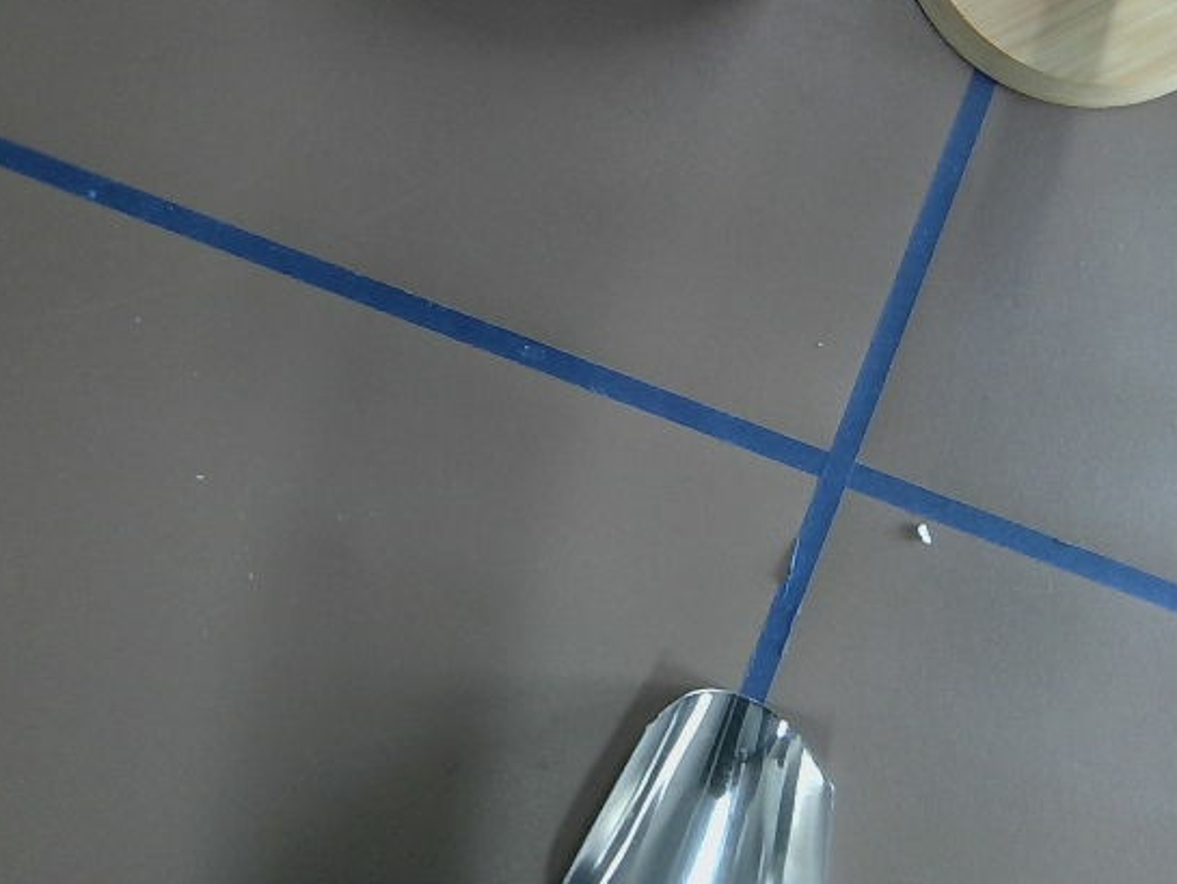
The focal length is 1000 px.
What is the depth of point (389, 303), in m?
0.361
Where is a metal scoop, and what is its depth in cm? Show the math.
Pixel: (718, 798)
Edge pixels: (616, 786), (830, 786)
Span in pixels = 830 - 616 = 214 px
Actual span ≈ 7.7 cm
Distance from the camera = focal length × actual span / span in pixels = 1000 × 7.7 / 214 = 36.0 cm
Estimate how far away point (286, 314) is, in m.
0.360
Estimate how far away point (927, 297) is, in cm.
37.2
